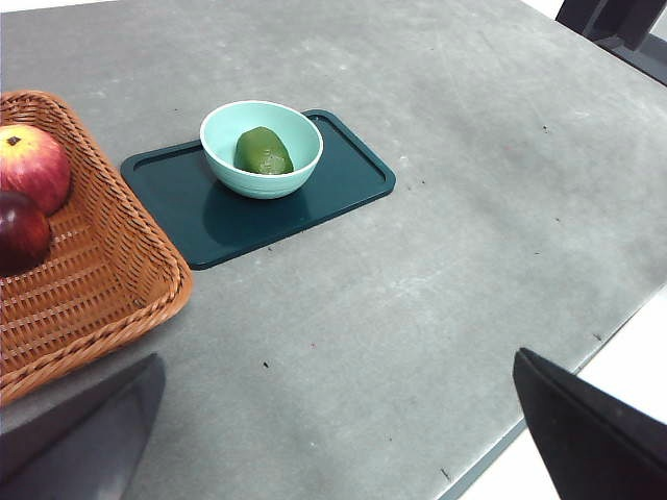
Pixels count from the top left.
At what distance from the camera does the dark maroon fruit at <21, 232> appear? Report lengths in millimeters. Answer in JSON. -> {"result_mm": 356}
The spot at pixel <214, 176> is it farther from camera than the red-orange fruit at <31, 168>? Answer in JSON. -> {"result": true}
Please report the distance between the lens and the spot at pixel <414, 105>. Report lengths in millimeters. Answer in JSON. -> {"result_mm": 678}
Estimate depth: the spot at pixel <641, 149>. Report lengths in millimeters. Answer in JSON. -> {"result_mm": 712}
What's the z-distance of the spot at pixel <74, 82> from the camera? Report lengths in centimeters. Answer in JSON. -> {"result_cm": 57.2}
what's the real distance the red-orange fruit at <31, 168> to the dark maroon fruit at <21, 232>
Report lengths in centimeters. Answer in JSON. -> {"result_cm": 5.9}
